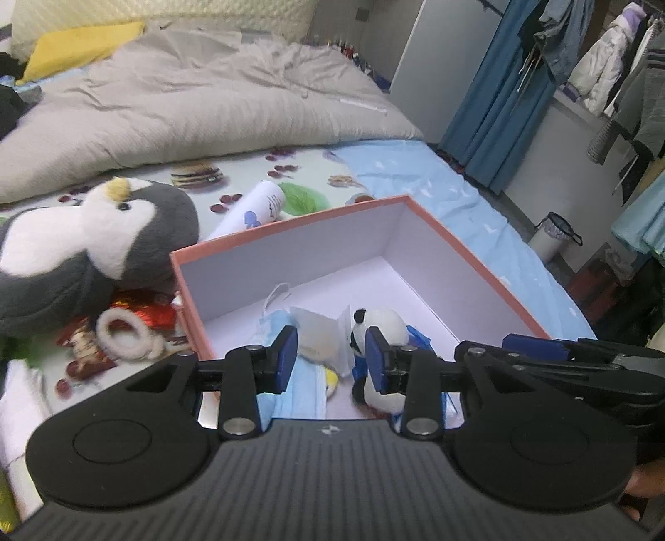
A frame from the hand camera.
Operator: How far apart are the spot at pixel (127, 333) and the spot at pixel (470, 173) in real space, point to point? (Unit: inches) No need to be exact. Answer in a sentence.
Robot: The vector from the spot at pixel (127, 333) to the spot at pixel (470, 173) has a length of 94 inches.
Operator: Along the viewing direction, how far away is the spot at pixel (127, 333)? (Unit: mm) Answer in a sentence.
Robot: Relative to the camera, the spot at pixel (127, 333) sits at a depth of 291 millimetres.
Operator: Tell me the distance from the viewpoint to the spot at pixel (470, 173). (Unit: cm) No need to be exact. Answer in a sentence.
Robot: In camera coordinates, the spot at pixel (470, 173) has a depth of 214 centimetres.
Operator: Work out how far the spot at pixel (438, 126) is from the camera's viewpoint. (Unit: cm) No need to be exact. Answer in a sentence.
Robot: The camera is separated from the spot at pixel (438, 126) by 214 centimetres.
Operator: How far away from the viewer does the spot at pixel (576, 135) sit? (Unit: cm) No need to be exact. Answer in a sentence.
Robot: The camera is separated from the spot at pixel (576, 135) by 148 centimetres.
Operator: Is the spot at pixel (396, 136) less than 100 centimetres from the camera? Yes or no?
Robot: yes
